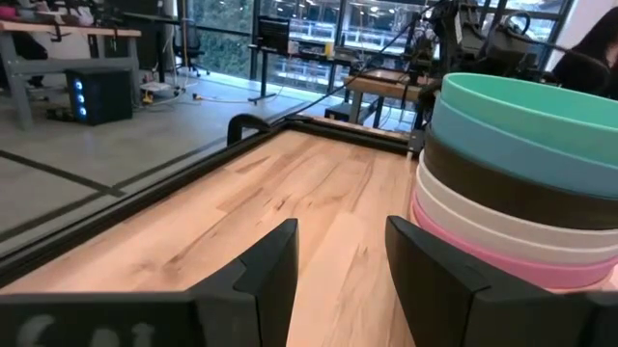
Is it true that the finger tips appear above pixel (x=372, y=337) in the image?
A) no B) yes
B
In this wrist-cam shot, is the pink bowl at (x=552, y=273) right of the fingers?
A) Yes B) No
A
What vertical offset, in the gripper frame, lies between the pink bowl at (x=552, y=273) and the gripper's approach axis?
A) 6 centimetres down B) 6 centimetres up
A
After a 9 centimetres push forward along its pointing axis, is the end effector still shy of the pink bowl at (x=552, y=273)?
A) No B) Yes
A
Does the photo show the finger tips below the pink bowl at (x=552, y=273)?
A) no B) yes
A
